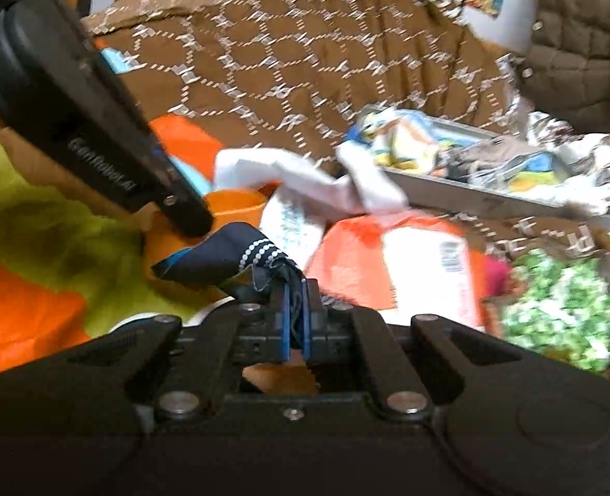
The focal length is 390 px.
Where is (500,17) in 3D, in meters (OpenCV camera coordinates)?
(0.626, -0.717, 0.955)

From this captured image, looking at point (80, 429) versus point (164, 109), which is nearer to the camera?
point (80, 429)

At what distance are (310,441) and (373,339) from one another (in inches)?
1.39

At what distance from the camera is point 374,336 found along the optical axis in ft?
0.28

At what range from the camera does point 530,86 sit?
780mm

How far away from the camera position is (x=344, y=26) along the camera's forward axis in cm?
68.0

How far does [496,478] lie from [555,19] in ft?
3.42

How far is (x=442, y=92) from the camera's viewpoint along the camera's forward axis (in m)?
0.63

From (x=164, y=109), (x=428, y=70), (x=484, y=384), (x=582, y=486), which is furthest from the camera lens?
(x=428, y=70)

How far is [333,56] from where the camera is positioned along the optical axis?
63.6cm

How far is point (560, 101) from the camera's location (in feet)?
2.31

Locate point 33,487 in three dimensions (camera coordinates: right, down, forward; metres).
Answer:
(-0.037, 0.034, 0.036)

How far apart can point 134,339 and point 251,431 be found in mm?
39

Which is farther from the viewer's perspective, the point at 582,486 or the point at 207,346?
the point at 207,346

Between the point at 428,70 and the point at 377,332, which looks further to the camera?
the point at 428,70

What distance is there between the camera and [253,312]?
4.03 inches

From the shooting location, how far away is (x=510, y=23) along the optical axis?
0.96 m

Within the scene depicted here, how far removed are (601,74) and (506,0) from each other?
50.6 centimetres

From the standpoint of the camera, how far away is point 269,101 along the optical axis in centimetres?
52.9

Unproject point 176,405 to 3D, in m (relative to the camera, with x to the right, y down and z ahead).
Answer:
(-0.021, 0.026, 0.058)

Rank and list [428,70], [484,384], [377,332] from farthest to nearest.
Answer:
[428,70]
[377,332]
[484,384]
